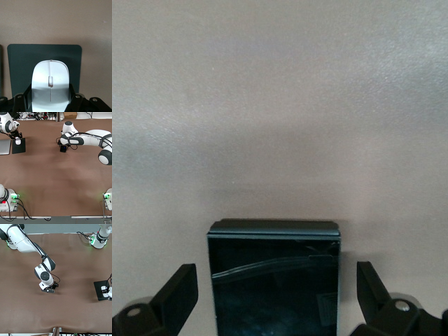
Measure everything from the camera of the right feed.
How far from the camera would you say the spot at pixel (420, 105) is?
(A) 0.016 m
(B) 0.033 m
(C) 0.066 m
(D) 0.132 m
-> (D) 0.132 m
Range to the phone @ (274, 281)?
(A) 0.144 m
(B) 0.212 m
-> (A) 0.144 m
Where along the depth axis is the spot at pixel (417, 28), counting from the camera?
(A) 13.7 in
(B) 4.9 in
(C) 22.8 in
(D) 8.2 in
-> (B) 4.9 in
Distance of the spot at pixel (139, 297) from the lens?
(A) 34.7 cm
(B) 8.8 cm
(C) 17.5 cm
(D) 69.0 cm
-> (C) 17.5 cm
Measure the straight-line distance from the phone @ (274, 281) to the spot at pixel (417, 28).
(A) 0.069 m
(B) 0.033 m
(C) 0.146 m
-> (C) 0.146 m
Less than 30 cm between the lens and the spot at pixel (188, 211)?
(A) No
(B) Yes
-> (B) Yes
